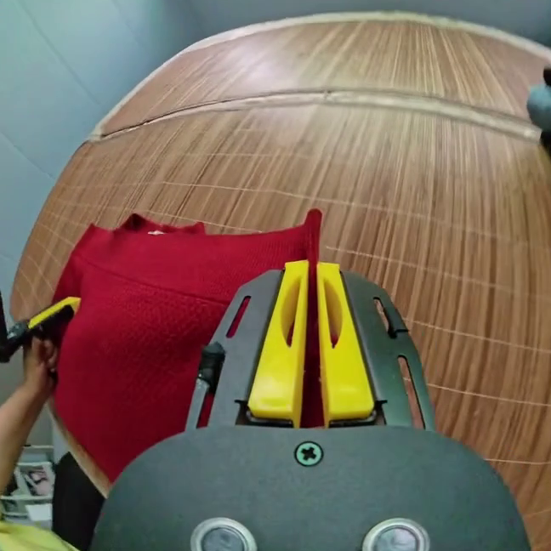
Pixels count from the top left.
Pixel [122, 171] — depth (mm)? No need to be exact. Just the number.
533

Checking: how far is pixel [508, 381] from my camera right now (mm)? No need to be exact. Just the number.
157

Pixel [212, 93] — depth (mm)? No need to be exact. Just the number.
540

how far between pixel [241, 470] and pixel [491, 207]
Report lengths in mm. No need to be exact. Just the number.
365

what depth is pixel [426, 85] at
Report lengths in mm. No need to be exact. Just the number.
331

What's the spatial distance between pixel [287, 143] and pixel [122, 171] (mm)? No need to be exact. Just the number.
458

